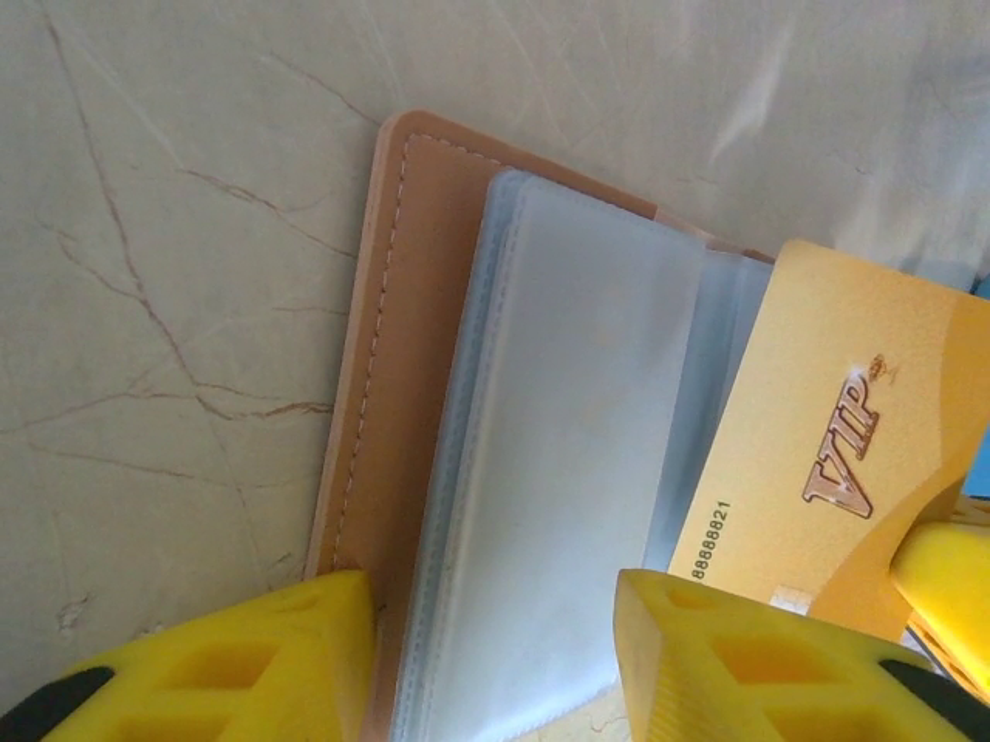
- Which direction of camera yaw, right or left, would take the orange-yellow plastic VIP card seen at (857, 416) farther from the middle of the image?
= left
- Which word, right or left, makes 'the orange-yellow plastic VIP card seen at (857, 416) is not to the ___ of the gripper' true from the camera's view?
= left
